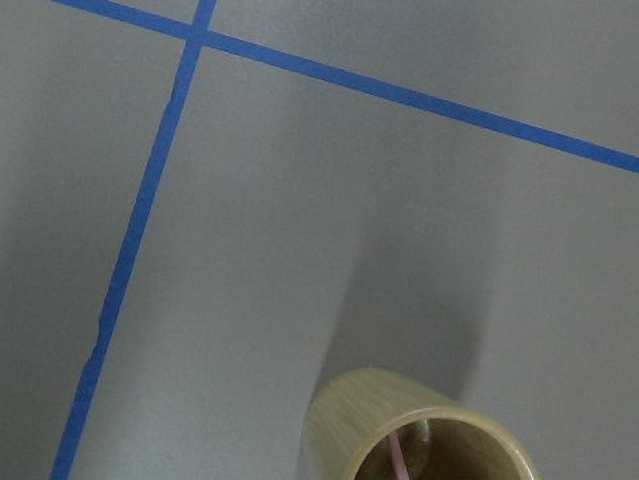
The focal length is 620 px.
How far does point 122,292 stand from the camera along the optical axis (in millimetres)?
352

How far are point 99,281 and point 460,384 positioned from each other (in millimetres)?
220

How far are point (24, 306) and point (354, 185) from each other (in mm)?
205

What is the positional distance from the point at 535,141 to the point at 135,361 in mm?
275

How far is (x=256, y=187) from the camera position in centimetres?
36.6

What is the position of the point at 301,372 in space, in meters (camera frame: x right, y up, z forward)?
(-0.011, -0.077, 0.362)

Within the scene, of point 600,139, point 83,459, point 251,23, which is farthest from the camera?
point 600,139

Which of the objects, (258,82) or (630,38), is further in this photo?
(630,38)

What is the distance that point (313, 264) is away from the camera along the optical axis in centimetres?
36.7

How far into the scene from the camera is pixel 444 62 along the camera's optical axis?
1.271ft

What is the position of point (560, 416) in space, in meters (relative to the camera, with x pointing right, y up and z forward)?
(0.143, -0.105, 0.380)

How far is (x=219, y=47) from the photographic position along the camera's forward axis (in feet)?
1.21

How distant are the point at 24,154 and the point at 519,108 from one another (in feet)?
0.99

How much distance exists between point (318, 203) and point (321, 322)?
71mm

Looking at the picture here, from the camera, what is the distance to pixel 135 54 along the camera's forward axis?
1.190 ft

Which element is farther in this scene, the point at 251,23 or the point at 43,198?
the point at 251,23

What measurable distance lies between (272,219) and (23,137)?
15.4 cm

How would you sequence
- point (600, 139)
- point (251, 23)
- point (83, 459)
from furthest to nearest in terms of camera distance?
point (600, 139) → point (251, 23) → point (83, 459)

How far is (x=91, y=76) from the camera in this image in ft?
1.18

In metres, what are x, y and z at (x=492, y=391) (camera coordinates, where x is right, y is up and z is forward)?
(0.102, -0.089, 0.376)

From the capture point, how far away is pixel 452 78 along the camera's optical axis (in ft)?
1.27

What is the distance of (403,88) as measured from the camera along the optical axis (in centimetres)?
38.3

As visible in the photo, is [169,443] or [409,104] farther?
[409,104]
